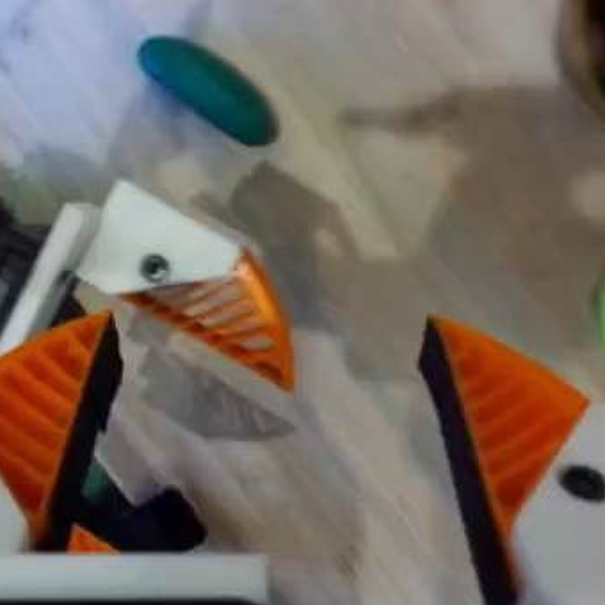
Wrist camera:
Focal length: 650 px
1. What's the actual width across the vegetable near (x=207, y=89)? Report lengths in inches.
1.3 inches or so.
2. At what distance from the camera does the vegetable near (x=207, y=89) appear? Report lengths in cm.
Depth: 35.6 centimeters.
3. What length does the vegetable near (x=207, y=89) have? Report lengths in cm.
Roughly 9.1 centimeters.
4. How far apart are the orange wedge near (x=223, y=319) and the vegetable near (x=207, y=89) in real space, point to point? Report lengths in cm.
It's about 16.2 centimeters.
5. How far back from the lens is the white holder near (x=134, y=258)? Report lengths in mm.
The depth is 237 millimeters.
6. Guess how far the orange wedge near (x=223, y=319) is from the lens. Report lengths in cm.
Estimated at 25.4 centimeters.
